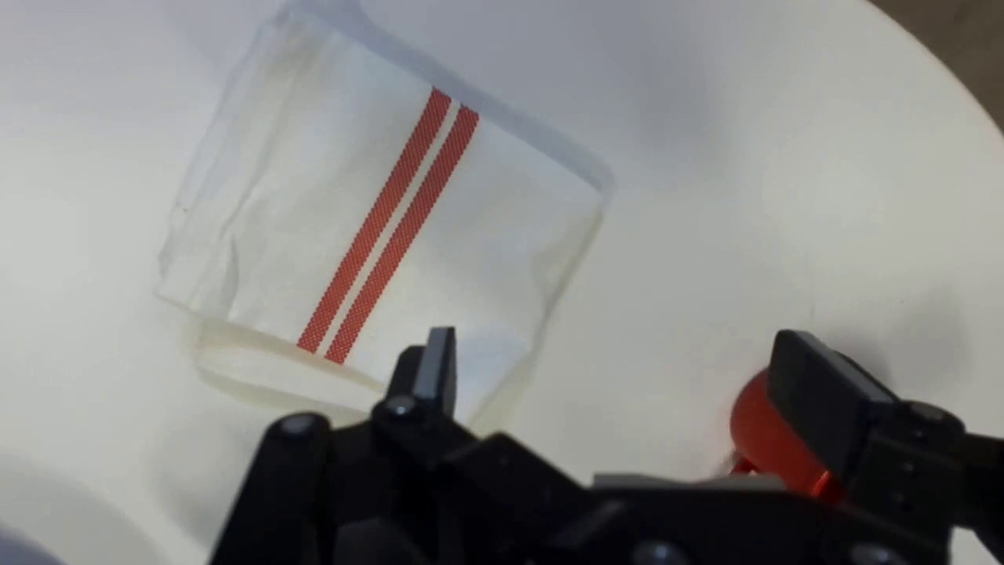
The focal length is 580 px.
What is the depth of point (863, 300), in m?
0.348
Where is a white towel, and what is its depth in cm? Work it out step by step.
Location: (378, 220)
Endpoints: (198, 154), (541, 327)
Size in pixels = sqrt((541 - 198)^2 + (327 - 154)^2) = 384 px
Actual size: about 19.1 cm
Depth = focal length * actual size / size in pixels = 580 * 19.1 / 384 = 28.8 cm
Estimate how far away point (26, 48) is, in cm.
24.0
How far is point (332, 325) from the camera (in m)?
0.304
